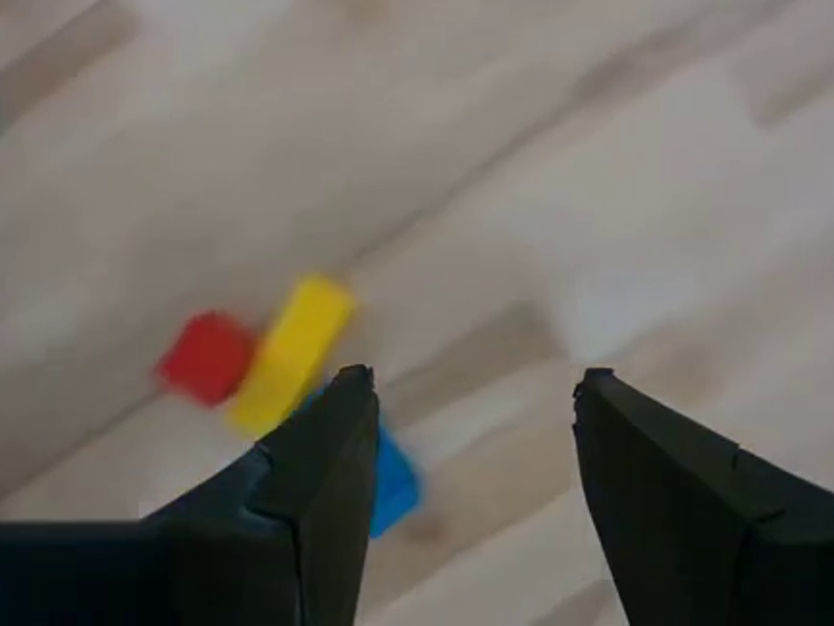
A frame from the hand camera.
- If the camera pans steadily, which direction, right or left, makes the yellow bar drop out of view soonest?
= right
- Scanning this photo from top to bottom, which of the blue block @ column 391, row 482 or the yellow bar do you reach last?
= the blue block
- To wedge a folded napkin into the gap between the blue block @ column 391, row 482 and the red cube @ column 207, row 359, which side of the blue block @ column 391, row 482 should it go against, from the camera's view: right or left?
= left
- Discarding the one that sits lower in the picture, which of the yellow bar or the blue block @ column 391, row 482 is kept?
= the yellow bar
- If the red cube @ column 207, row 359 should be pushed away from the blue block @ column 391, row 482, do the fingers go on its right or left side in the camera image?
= right
